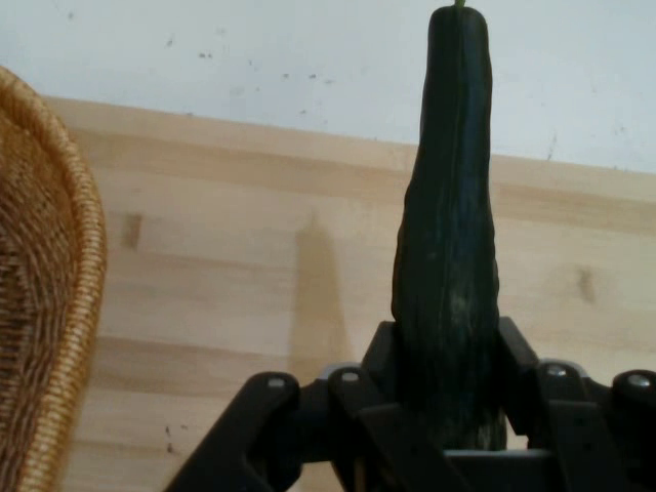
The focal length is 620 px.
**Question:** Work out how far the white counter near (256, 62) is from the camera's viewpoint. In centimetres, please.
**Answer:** Approx. 41.2 centimetres

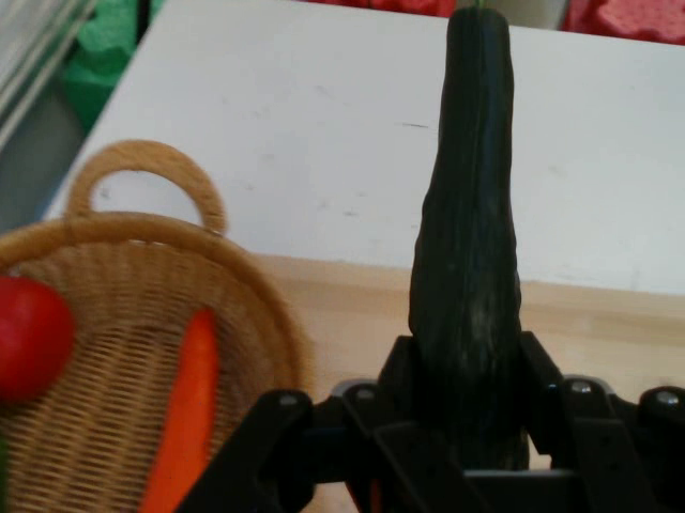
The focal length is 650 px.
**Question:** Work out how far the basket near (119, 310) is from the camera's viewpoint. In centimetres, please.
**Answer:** Approx. 45.6 centimetres

